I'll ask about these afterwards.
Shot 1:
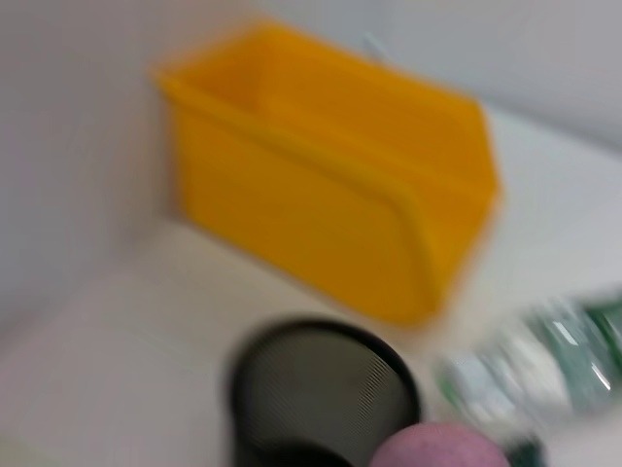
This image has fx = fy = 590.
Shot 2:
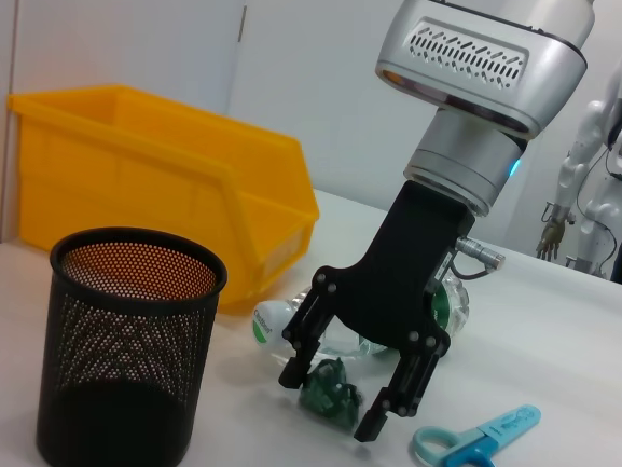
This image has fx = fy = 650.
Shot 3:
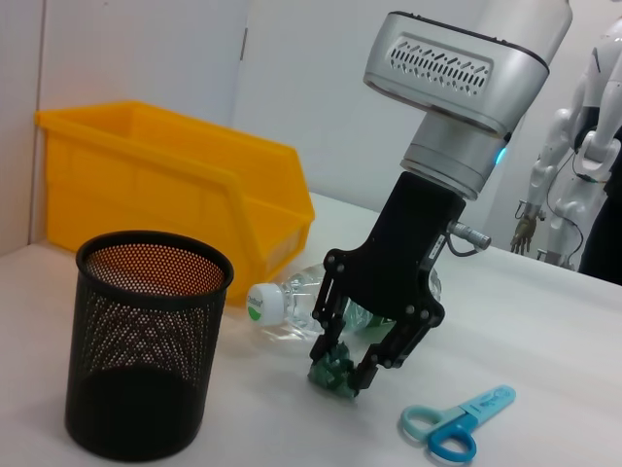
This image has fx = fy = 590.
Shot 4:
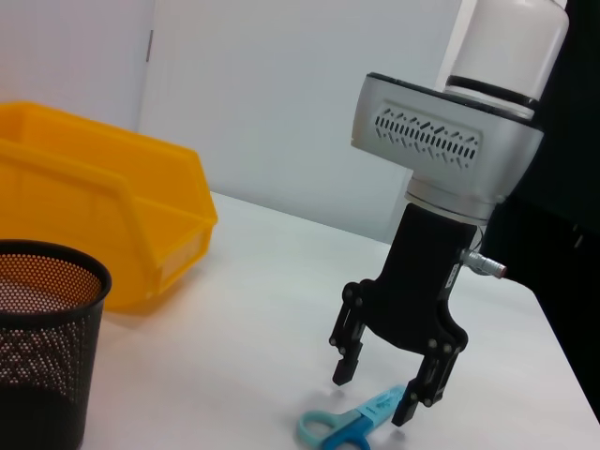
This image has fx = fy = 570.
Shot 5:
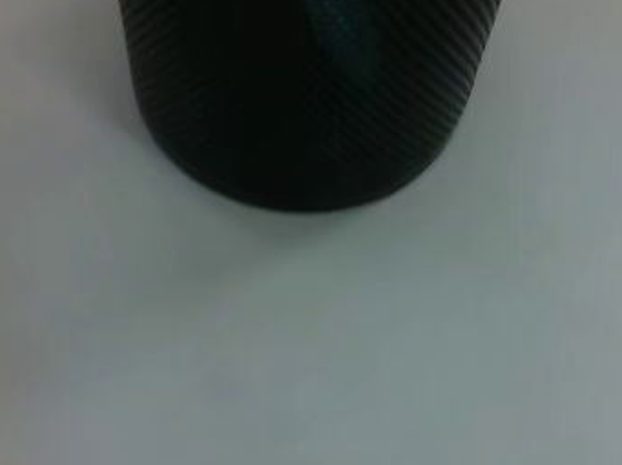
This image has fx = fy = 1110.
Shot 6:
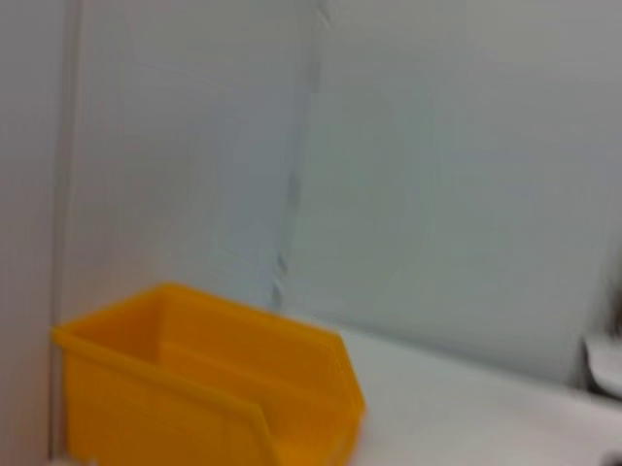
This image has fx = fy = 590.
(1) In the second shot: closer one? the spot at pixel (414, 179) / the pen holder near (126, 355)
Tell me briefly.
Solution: The pen holder near (126, 355), I think.
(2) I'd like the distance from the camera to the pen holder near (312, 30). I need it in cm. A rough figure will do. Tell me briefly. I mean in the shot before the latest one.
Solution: 19 centimeters or so.
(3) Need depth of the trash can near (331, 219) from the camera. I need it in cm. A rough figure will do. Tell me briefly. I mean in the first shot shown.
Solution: I'd say 39 centimeters.
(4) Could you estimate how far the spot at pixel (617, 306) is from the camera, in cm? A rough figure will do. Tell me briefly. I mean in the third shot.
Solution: Roughly 70 centimeters from the viewpoint.
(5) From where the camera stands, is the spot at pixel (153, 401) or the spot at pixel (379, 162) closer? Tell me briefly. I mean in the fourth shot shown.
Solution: Closer: the spot at pixel (153, 401)
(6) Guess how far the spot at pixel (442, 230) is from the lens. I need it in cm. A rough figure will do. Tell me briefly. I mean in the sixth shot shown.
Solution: It's roughly 77 centimeters from the lens.
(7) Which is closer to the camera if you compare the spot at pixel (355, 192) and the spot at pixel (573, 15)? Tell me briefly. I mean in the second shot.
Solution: The spot at pixel (573, 15).
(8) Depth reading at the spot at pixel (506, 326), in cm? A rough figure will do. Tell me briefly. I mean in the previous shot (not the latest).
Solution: Roughly 24 centimeters.
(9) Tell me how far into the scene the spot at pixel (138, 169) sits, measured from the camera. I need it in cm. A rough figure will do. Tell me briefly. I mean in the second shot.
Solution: It's 47 centimeters away.
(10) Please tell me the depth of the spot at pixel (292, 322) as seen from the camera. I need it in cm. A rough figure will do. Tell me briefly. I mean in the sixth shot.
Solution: The spot at pixel (292, 322) sits about 52 centimeters away.
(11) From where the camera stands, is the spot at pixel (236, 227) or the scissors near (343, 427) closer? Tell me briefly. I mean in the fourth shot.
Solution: I'd say the scissors near (343, 427).
